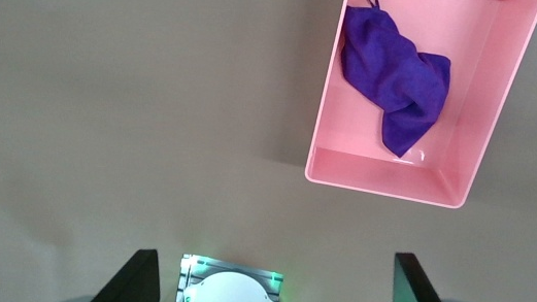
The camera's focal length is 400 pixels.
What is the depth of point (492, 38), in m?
0.59
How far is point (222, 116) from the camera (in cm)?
65.7
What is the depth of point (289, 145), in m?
0.67
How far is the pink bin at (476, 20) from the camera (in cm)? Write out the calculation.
Physical size: about 25.2 cm
Opposite edges: (330, 62), (503, 102)
Size in the image = sqrt((503 - 330)^2 + (102 - 62)^2) = 178 px
Depth = focal length * physical size / size in the image = 400 * 25.2 / 178 = 56.6 cm
